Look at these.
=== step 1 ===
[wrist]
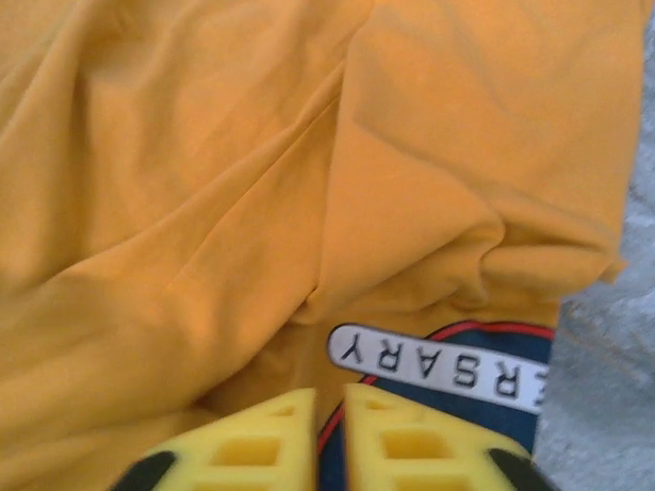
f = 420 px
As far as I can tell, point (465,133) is 0.173 m from the camera.
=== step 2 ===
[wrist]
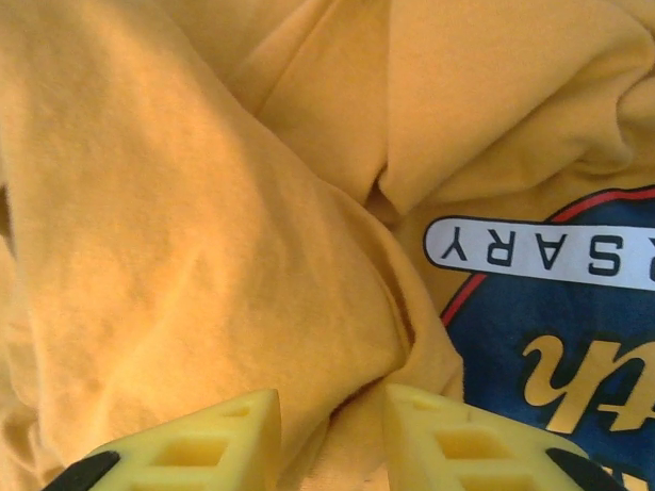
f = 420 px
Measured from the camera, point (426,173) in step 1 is 0.148 m away.
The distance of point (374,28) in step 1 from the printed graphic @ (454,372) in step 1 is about 0.152 m.
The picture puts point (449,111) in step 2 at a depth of 0.107 m.
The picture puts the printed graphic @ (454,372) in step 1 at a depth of 0.154 m.
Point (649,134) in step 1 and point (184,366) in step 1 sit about 0.223 m from each other.
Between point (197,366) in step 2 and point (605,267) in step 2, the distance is 0.117 m.
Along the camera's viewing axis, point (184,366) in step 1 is 0.136 m out.
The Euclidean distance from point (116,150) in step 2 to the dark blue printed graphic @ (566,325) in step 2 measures 0.136 m.
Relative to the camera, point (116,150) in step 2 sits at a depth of 0.106 m.
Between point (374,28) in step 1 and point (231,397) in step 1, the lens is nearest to point (231,397) in step 1.
